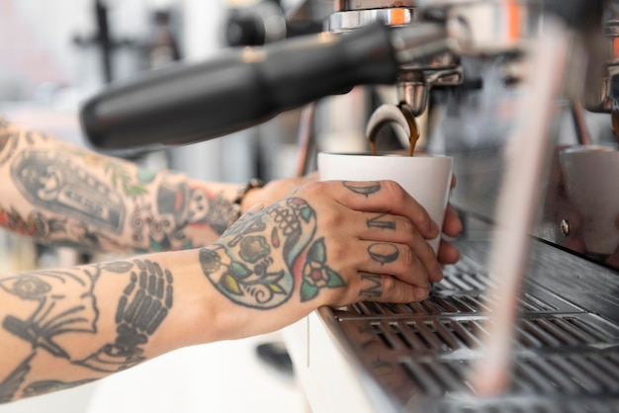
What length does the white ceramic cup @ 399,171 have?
Roughly 8.3 centimetres.
